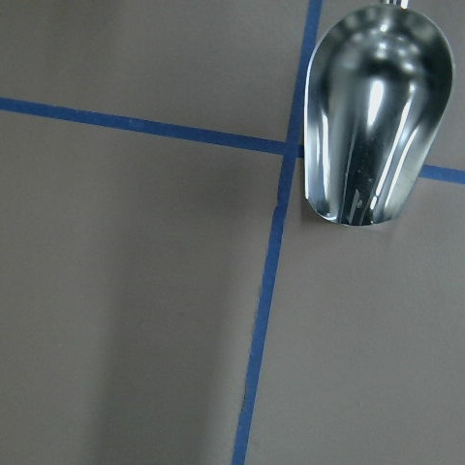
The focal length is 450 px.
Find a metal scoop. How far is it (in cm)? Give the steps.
Location: (382, 67)
Edges: (306, 103), (439, 120)
Apparent size = √((439 - 306)² + (120 - 103)²) = 134 px
True size ≈ 9.2 cm
Distance = focal length × true size / apparent size = 450 × 9.2 / 134 = 30.9 cm
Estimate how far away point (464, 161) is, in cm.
33.6
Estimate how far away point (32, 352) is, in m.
0.349
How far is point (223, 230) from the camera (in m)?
0.344
